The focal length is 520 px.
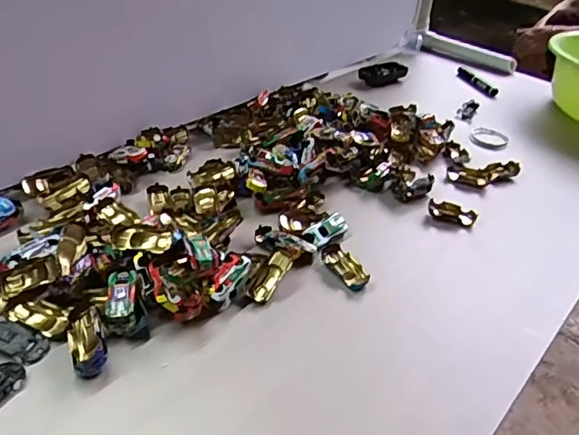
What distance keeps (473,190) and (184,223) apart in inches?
16.02

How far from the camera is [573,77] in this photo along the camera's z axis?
2.888 ft

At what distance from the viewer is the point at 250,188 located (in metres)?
0.67

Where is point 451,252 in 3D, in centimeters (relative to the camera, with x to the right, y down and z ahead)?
(20.0, 4.3, 64.2)

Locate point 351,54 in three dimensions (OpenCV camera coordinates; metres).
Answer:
(0.145, -0.382, 1.217)

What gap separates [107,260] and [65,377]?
0.373ft

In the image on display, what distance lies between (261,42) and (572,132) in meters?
0.72

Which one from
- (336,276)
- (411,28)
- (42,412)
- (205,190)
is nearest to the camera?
(42,412)

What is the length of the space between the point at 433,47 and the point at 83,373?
1.03 metres

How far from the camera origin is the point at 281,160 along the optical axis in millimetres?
692

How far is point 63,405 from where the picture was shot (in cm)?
42.3

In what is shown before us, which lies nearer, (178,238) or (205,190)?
(178,238)

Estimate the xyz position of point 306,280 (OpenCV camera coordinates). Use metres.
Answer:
(0.018, 0.068, 0.567)

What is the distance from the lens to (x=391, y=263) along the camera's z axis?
60.0 cm

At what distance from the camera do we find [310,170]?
2.235ft

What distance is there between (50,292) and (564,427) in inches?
49.42

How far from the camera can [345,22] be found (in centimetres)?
120.3

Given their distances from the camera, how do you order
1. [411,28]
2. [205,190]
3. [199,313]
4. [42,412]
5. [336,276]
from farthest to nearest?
[411,28], [205,190], [336,276], [199,313], [42,412]

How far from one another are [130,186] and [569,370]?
49.82 inches

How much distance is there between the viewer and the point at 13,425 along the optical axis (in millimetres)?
407

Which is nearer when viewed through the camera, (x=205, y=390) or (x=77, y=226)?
(x=205, y=390)

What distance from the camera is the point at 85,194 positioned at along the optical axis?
63.6cm

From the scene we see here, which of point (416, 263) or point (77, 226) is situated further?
point (416, 263)
